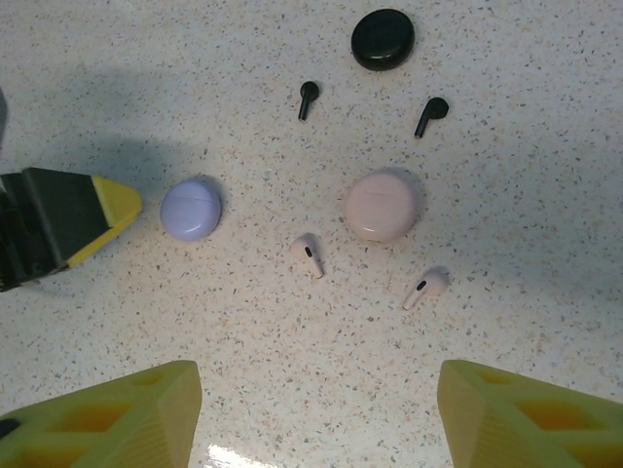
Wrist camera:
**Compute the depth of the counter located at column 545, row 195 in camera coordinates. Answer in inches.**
9.8 in.

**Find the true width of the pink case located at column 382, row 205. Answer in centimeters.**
About 6.0 cm.

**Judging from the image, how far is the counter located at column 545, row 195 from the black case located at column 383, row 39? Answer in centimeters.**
About 16.3 cm.

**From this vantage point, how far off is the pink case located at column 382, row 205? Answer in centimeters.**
25.6 cm from the camera.

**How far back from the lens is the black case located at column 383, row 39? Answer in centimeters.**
About 28.8 cm.

